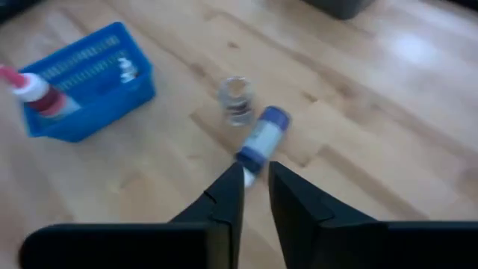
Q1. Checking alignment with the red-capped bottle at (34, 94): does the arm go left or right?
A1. Looks like left.

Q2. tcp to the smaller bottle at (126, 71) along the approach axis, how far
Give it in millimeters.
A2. It's 226 mm.

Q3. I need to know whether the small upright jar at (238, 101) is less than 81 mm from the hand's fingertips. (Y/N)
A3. N

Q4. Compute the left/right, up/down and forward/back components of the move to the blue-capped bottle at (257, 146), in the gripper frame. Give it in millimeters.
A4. Move 8 mm to the right, 47 mm down and 143 mm forward.

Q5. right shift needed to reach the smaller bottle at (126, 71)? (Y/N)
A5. N

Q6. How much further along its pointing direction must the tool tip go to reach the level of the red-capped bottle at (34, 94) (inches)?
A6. Around 5.8 in to go.

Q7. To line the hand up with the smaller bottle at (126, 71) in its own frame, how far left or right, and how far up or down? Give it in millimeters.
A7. The sideways and vertical offset from the gripper's axis to the smaller bottle at (126, 71) is 158 mm to the left and 23 mm up.

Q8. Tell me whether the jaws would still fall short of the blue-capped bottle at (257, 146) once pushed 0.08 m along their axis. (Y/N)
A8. Y

